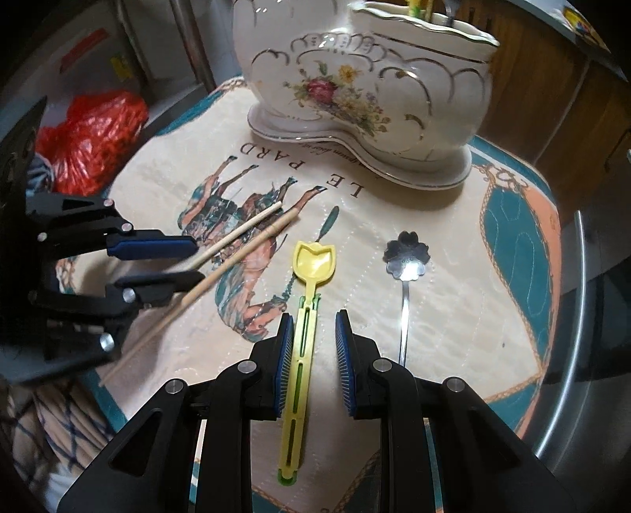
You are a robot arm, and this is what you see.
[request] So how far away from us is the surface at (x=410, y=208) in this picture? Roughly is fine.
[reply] approximately 6 inches
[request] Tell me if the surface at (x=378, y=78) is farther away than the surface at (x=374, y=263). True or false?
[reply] false
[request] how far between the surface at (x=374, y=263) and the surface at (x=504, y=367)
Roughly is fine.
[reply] approximately 4 inches
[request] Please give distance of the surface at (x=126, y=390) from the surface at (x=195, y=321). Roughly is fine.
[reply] approximately 3 inches
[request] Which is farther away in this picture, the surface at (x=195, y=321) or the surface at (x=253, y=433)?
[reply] the surface at (x=195, y=321)
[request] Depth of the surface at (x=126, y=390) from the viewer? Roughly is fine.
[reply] approximately 4 inches
